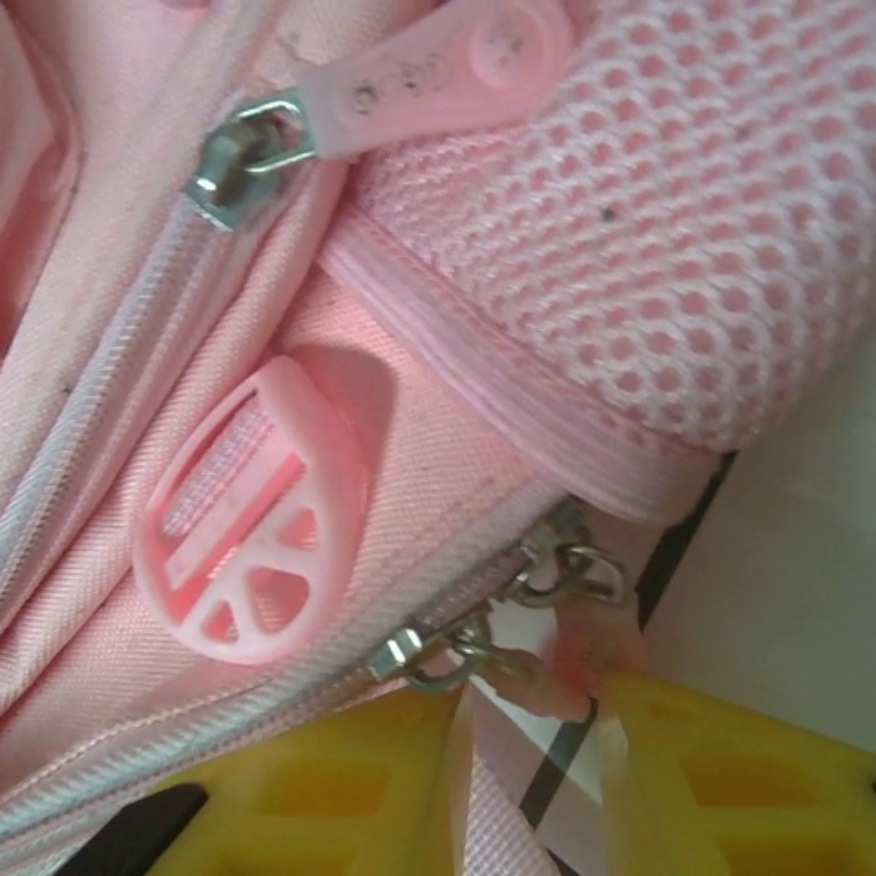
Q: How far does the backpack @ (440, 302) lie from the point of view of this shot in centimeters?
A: 7.5 centimetres
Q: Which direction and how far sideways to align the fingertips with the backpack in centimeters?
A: left 1.0 centimetres
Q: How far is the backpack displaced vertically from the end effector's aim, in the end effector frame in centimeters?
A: up 5.2 centimetres
